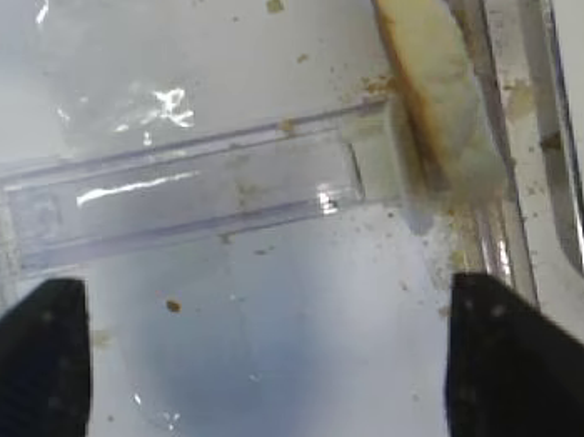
How far is the spot at pixel (289, 137) located from the spot at pixel (262, 55) in centimetres?

They're about 2.9cm apart.

Is the spot at pixel (337, 30) at less than 40cm from the camera?

yes

What's the camera depth reading for the spot at pixel (354, 187) in centimetres?

Estimated at 27.9cm.

